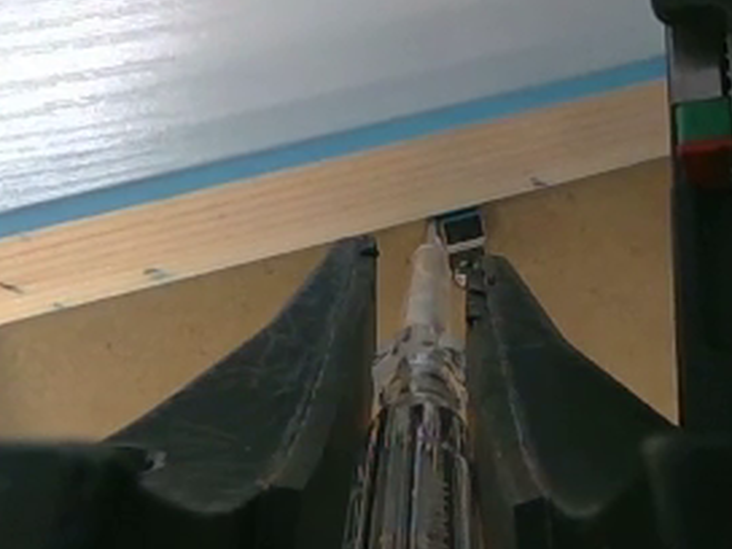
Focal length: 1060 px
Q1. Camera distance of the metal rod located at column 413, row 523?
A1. about 4.1 in

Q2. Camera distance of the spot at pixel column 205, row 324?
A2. about 7.7 in

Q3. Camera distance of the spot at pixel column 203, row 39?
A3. about 7.4 in

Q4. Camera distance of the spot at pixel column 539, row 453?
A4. about 3.1 in

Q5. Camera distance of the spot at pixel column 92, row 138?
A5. about 7.6 in

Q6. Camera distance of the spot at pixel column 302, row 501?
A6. about 2.7 in

